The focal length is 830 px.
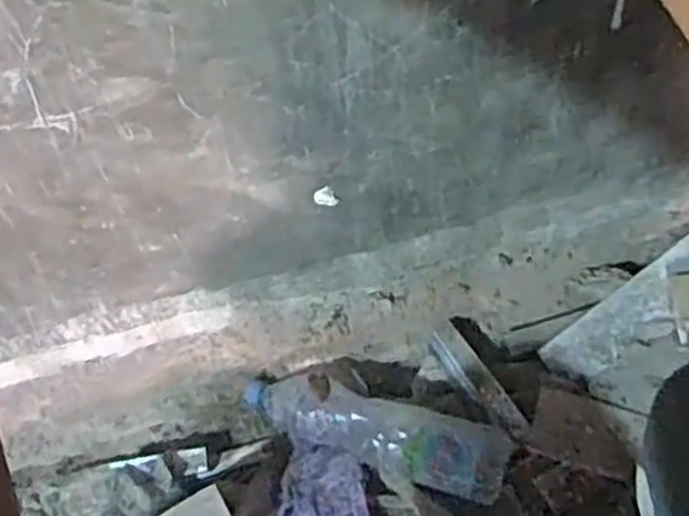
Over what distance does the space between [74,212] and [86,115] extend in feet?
0.365

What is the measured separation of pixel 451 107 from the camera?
2.329ft

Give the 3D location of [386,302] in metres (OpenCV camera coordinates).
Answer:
(0.053, 0.055, 1.040)

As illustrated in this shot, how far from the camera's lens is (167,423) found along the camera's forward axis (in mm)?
1097

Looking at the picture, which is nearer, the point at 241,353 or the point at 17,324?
the point at 17,324

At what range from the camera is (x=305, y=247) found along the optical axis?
822 mm

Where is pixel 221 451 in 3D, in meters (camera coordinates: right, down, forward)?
(-0.170, 0.267, 1.139)

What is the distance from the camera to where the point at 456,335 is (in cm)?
108.8

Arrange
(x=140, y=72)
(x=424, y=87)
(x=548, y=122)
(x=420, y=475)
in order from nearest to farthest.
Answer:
(x=140, y=72) → (x=424, y=87) → (x=548, y=122) → (x=420, y=475)

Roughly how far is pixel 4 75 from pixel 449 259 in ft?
1.775

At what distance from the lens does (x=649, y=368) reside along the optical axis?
3.480 feet

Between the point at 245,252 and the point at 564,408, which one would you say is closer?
the point at 245,252

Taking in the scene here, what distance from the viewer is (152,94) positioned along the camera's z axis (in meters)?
0.594

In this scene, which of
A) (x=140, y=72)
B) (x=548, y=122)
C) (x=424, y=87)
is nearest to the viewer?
(x=140, y=72)

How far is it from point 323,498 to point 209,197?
1.505ft

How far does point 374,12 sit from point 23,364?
0.530 meters

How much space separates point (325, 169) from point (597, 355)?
1.730 ft

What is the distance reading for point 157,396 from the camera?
1040 mm

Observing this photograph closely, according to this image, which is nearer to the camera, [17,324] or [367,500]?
[17,324]

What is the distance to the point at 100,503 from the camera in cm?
106.1

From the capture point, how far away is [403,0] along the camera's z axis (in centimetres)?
59.5

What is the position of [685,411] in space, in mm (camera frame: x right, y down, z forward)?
(258, 116, 627)

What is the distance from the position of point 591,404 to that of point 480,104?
1.609 ft
